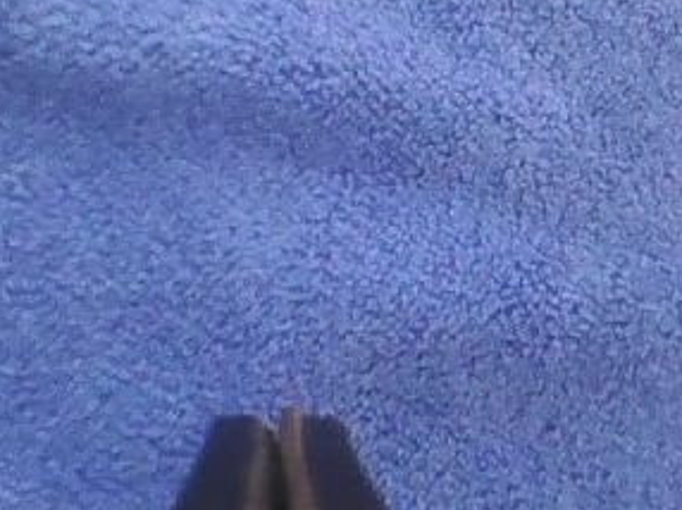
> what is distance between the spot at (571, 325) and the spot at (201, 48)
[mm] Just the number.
57
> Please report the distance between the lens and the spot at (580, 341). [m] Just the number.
0.144
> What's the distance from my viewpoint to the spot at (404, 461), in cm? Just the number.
13.8
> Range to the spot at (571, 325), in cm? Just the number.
14.3
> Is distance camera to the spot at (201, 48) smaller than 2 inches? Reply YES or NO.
NO
